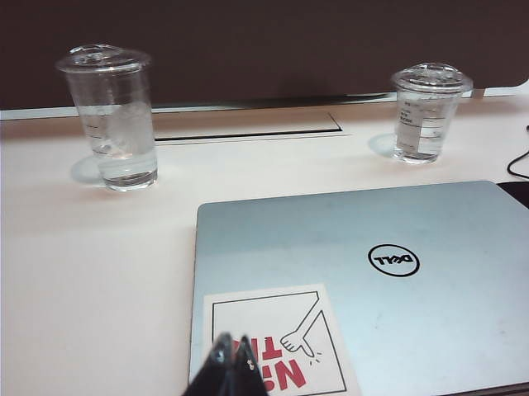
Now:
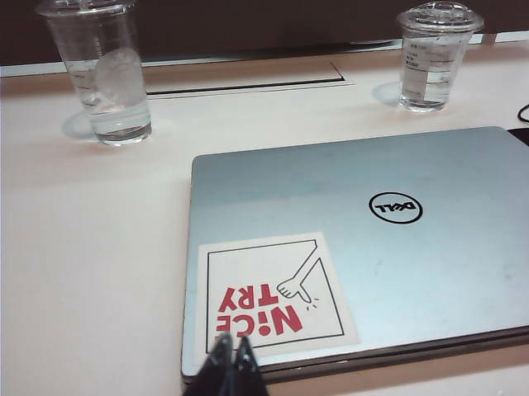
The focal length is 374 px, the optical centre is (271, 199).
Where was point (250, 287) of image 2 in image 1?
[254, 340]
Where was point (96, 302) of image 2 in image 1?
[101, 352]
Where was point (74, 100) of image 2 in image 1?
[84, 144]
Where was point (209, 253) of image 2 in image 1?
[214, 304]
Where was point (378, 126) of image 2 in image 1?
[374, 177]
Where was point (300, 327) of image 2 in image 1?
[303, 382]
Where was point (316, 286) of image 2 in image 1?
[319, 340]
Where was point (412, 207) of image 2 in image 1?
[410, 260]
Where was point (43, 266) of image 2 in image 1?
[49, 314]
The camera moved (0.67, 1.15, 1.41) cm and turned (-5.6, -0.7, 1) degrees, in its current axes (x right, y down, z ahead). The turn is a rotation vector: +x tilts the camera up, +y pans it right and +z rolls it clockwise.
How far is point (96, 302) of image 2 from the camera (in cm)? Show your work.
Match in image 1: (101, 352)
Lens distortion: small
With the camera's turn undone = (101, 352) rotated by (5.6, 0.7, -1) degrees = (114, 313)
Parallax in x = 114 - 96 = 18 px
Pixels from centre = 114 - 271 = -157 px
Depth = (focal length × move right - pixels from centre × move ahead) / parallax = (374 × 0.67 - (-157) × 1.41) / 18 = (250.58 - (-221.37)) / 18 = 471.95 / 18 = 26.2 cm
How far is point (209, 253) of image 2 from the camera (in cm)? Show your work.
Match in image 1: (214, 304)
Lens distortion: small
With the camera's turn undone = (214, 304) rotated by (5.6, 0.7, -1) degrees = (221, 266)
Parallax in y = 266 - 253 = 13 px
Pixels from centre = 266 - 199 = 67 px
Depth = (focal length × move down - pixels from centre × move ahead) / parallax = (374 × 1.15 - 67 × 1.41) / 13 = (430.1 - 94.47) / 13 = 335.63 / 13 = 25.8 cm
